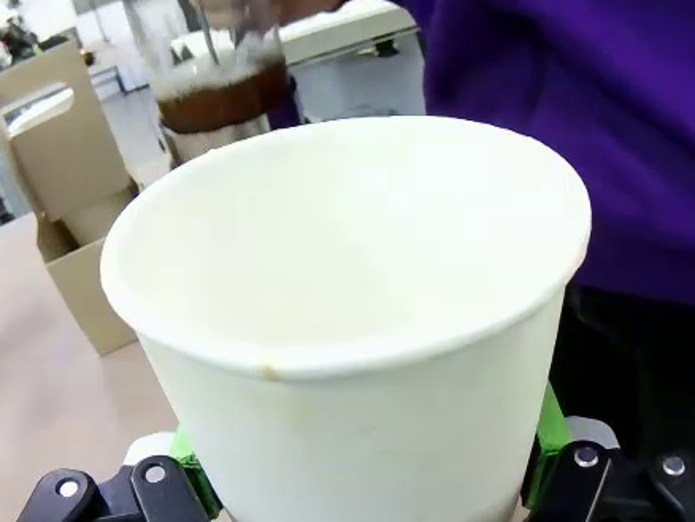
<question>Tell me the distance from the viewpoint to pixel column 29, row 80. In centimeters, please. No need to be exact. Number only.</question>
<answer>40</answer>
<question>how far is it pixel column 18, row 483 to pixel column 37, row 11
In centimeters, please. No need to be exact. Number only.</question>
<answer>609</answer>
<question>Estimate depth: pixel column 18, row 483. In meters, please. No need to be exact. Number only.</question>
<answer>0.33</answer>
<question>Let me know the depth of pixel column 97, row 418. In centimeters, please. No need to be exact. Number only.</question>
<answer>37</answer>
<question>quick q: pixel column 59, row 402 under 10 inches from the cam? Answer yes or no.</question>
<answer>no</answer>
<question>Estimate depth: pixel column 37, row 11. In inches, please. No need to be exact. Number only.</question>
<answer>194</answer>
